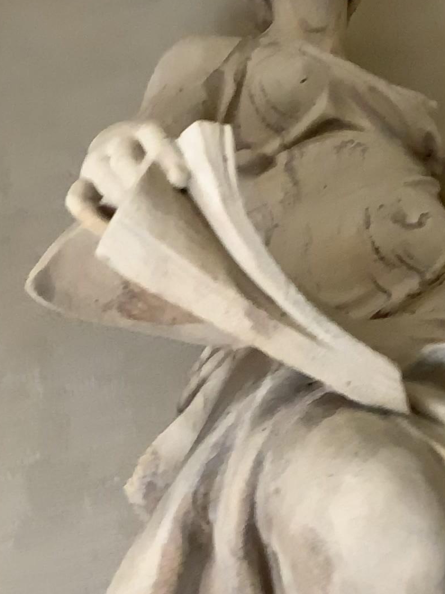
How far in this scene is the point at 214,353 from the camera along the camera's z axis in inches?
67.6

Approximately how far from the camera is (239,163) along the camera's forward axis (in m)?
2.19

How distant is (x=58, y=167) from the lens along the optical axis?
2682 mm

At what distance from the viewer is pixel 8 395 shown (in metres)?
2.25

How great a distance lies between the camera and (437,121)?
3.09 metres

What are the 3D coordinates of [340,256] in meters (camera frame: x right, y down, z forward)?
(0.25, -0.09, 1.90)

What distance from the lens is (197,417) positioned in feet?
5.52

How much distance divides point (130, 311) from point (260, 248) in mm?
332

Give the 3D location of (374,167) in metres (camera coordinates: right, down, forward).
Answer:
(0.35, -0.30, 2.07)

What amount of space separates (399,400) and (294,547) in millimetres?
256

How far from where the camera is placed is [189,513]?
1.36 meters

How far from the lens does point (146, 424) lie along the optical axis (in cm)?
238

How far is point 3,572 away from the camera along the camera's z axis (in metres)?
2.04

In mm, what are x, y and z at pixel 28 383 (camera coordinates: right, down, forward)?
(-486, 218, 2304)
